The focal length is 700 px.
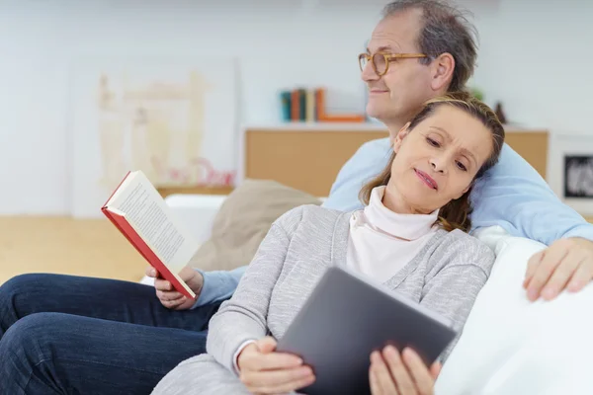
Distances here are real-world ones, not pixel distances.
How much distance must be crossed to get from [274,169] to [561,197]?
195 centimetres

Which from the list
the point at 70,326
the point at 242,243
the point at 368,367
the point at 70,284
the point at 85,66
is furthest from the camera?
the point at 85,66

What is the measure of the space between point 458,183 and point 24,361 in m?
0.83

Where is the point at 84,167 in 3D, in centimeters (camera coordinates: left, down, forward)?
(141, -20, 466)

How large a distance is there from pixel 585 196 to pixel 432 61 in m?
3.43

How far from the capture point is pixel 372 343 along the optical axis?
934 mm

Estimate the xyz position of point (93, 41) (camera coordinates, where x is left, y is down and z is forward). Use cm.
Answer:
(135, -104, 468)

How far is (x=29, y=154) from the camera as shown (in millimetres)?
4750

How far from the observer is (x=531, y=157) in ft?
14.3

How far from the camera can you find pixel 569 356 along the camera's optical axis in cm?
97

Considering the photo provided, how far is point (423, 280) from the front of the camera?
121 centimetres

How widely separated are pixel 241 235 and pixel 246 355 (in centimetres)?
142

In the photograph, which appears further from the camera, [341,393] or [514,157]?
[514,157]

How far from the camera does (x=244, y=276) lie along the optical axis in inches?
49.7

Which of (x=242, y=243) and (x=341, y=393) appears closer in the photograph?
(x=341, y=393)

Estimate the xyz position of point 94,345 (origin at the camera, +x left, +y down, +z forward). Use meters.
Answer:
(0.36, 0.26, 1.24)

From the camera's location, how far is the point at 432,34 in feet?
5.66

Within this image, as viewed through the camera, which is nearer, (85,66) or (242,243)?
(242,243)

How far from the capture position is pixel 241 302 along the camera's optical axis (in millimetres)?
1200

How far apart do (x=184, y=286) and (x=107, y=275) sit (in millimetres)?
2088

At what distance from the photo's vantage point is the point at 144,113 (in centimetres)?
466

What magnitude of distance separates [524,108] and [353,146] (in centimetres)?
125

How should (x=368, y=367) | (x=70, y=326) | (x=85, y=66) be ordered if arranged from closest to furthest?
1. (x=368, y=367)
2. (x=70, y=326)
3. (x=85, y=66)
